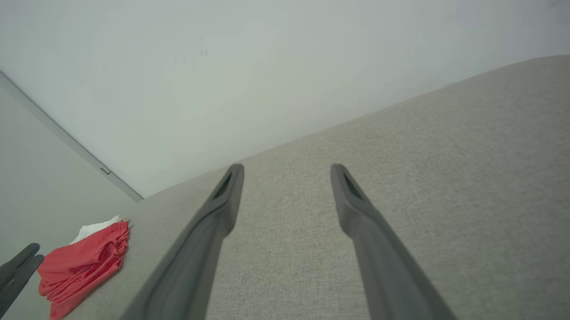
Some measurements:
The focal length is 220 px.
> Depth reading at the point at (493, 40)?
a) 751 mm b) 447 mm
b
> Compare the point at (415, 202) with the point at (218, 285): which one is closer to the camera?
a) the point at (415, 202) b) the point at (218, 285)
a
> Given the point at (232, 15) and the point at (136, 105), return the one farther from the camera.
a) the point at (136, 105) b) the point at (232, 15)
a
